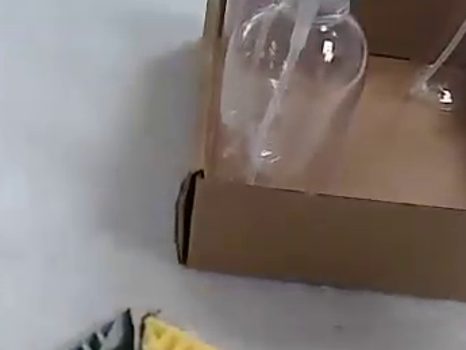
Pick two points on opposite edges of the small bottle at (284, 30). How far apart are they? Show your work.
True size ≈ 3.7 cm
Opposite edges: (241, 25), (364, 40)
Size in pixels = √((364 − 241)² + (40 − 25)²) = 124 px
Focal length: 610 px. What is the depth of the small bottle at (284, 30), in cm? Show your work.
Depth = focal length × true size ÷ size in pixels = 610 × 3.7 ÷ 124 = 18.2 cm
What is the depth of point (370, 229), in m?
0.222
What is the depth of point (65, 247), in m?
0.257
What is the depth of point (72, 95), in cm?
31.9
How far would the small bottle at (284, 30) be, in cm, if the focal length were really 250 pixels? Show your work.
Depth = focal length × true size ÷ size in pixels = 250 × 3.7 ÷ 124 = 7.5 cm
